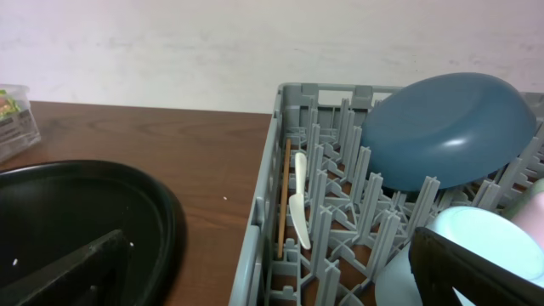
the spoon at pixel column 299, row 212/the spot at pixel column 478, row 186 farther from lens: The spot at pixel column 478, row 186
range the spoon at pixel column 299, row 212 to the thin wooden stick at pixel column 284, row 200: 2.9cm
viewer distance to the spot at pixel column 449, row 81: 35.0cm
direct distance the spot at pixel column 436, row 49–the spot at pixel column 347, row 212: 38.4cm
